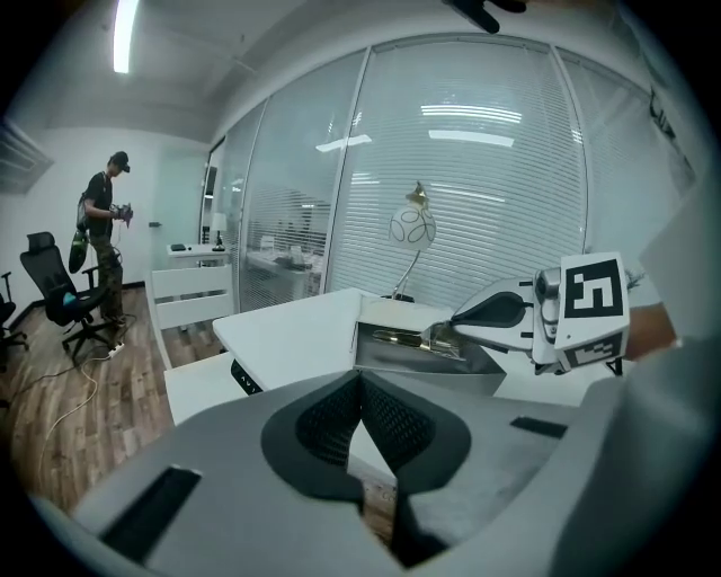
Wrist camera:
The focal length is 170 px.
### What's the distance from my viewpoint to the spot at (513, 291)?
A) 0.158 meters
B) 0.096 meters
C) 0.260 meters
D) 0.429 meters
A

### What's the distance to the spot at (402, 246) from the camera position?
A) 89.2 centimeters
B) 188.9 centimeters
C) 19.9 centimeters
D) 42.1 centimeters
D

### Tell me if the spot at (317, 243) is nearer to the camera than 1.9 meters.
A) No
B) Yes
B

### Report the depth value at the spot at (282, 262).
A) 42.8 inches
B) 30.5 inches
A

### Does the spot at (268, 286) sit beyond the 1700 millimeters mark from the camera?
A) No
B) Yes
A

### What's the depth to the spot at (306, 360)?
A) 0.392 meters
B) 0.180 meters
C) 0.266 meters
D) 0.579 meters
C

